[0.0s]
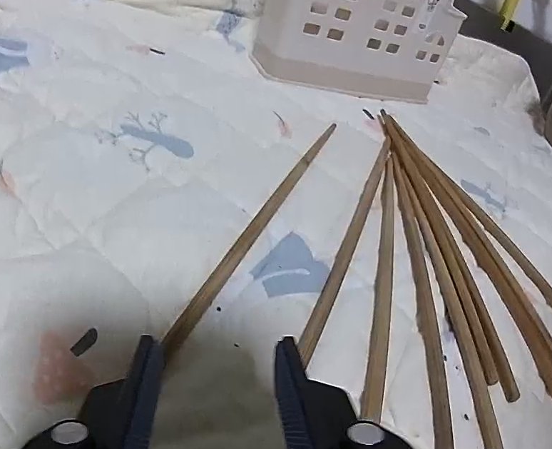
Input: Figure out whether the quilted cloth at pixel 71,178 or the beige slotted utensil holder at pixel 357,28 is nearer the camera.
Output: quilted cloth
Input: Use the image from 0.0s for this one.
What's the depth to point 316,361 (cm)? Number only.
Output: 17.7
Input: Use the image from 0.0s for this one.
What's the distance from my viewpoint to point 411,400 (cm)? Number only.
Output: 17.6
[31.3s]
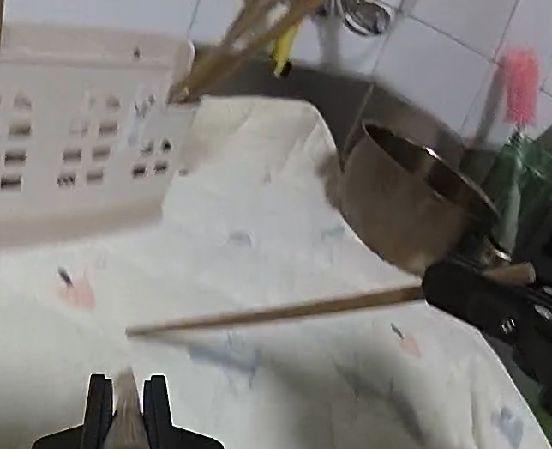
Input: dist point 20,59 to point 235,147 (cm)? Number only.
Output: 33.2
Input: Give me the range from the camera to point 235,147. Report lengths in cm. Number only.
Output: 57.7
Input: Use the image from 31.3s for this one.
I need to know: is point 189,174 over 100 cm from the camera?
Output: no
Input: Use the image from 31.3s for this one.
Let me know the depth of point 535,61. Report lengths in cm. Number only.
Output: 59.6
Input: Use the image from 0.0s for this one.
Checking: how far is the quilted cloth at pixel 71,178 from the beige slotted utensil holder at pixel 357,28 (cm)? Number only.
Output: 26.4
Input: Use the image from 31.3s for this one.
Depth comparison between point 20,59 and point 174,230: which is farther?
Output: point 174,230
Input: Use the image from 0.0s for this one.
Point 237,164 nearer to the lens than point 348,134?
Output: yes
